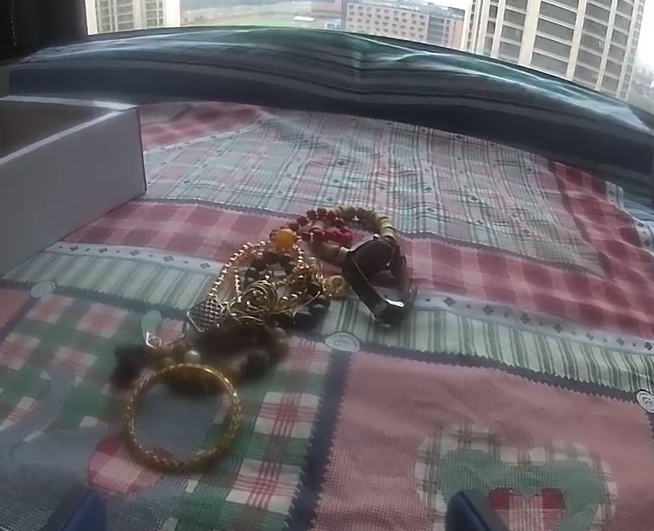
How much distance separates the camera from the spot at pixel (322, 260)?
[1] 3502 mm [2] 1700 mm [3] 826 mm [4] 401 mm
4
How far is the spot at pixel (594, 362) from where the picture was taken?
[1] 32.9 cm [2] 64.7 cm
1
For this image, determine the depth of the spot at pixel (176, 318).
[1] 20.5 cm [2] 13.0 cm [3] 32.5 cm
3
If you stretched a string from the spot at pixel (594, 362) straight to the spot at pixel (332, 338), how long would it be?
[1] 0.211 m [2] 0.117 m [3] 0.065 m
1
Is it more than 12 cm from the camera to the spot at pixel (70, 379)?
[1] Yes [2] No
1
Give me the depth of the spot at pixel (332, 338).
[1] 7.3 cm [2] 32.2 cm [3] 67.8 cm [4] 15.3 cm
2
